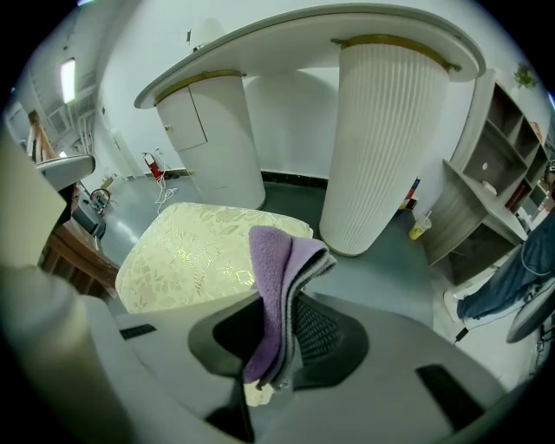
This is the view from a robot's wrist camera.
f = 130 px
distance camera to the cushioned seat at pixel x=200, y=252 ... 0.161 m
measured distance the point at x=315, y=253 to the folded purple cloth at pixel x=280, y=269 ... 0.029 m
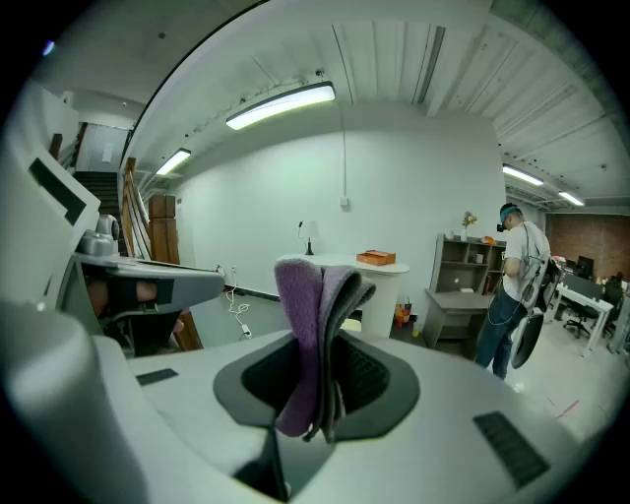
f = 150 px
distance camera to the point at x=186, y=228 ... 2.822 m
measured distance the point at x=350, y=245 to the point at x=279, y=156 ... 1.491 m
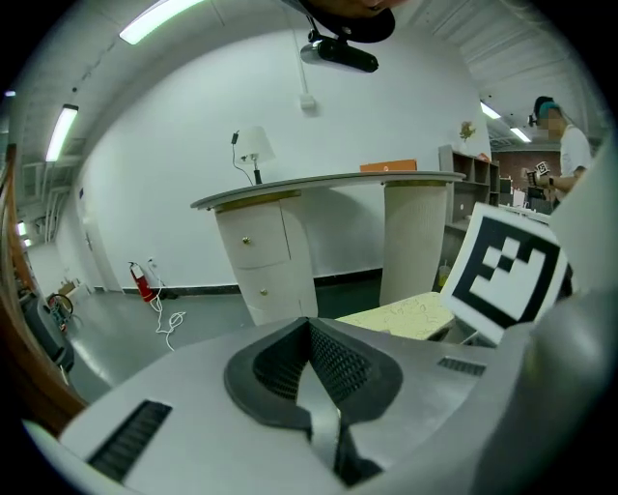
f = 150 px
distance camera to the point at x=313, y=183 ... 0.413 m
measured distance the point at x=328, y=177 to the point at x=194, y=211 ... 1.091 m
